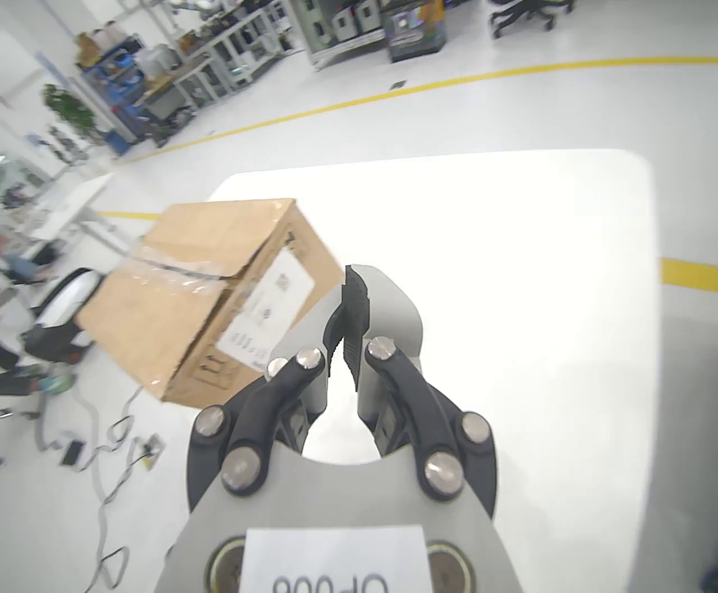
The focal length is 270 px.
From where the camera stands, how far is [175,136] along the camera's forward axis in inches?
171.37

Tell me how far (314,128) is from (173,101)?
12.237ft

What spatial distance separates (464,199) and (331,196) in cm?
27.5

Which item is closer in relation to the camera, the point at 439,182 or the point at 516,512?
the point at 516,512

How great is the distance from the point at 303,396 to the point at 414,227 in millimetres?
395

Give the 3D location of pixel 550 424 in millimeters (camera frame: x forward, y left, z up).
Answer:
(236, -189, -129)

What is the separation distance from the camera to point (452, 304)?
0.342 m

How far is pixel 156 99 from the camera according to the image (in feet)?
13.756

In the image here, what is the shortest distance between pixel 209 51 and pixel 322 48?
2.215 meters

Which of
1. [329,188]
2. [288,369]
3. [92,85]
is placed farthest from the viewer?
[92,85]

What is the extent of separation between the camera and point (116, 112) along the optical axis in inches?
167.32

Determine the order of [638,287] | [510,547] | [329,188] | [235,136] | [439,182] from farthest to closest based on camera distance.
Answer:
[235,136] > [329,188] > [439,182] > [638,287] > [510,547]

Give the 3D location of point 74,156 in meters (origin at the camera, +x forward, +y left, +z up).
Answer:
(4.732, 5.147, 2.425)

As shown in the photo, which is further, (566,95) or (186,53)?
(186,53)

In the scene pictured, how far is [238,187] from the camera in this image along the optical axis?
0.795m

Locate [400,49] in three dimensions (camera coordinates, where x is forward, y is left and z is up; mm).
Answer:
(2413, -497, 2213)

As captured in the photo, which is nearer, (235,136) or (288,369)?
(288,369)

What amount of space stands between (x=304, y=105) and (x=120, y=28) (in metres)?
4.002

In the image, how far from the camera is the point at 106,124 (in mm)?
4403

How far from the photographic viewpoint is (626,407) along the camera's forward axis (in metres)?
0.218

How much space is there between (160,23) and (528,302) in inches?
248.86

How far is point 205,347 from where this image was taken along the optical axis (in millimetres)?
251

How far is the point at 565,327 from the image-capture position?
10.75 inches
